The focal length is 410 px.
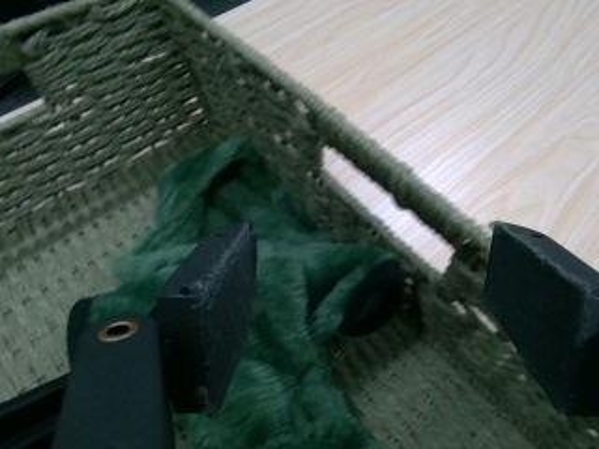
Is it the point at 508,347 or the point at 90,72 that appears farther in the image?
the point at 90,72

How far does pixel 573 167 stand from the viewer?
0.29 meters

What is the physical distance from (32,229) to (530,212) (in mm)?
343

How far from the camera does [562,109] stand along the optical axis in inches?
12.83

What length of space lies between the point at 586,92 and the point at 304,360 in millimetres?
347

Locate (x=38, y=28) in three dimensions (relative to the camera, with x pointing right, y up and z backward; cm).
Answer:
(-13.8, 10.4, -22.9)

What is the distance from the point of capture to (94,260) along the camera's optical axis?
0.28m

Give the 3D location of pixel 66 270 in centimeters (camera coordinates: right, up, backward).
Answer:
(-14.8, -2.9, -27.3)

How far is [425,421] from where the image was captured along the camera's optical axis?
20.5 centimetres

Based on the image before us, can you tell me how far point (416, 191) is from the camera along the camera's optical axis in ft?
0.48

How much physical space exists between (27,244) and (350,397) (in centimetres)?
23.3

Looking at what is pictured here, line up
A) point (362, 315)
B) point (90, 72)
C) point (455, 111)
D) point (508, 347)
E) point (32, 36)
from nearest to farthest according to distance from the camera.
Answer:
point (508, 347), point (362, 315), point (32, 36), point (90, 72), point (455, 111)

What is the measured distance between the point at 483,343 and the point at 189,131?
0.26 meters

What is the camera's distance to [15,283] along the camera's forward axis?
10.64 inches

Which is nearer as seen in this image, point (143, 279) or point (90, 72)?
point (143, 279)

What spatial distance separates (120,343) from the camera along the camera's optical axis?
65 mm

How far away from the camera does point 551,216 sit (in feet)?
0.88

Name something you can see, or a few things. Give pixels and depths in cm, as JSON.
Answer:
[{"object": "cloth", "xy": [296, 281], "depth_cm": 17.6}]
